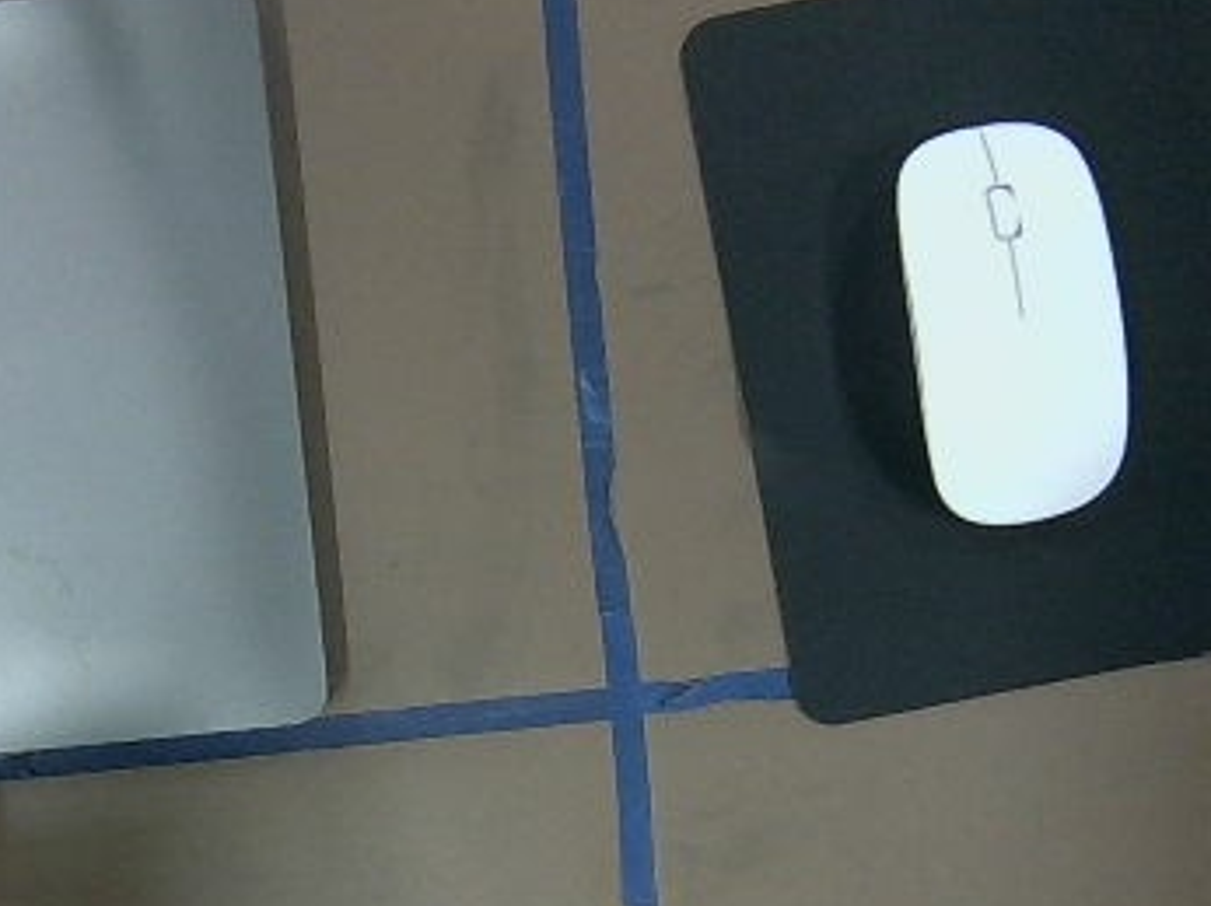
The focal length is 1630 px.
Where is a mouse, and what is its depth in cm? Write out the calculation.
Position in the image: (999, 211)
Endpoints: (989, 123), (1041, 518)
Span in the image = sqrt((1041 - 989)**2 + (518 - 123)**2) = 398 px
Physical span ~ 11.3 cm
Distance from the camera = focal length * physical span / span in the image = 1630 * 11.3 / 398 = 46.3 cm
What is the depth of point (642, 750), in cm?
49.4
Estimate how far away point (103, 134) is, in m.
0.472
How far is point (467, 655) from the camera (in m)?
0.491
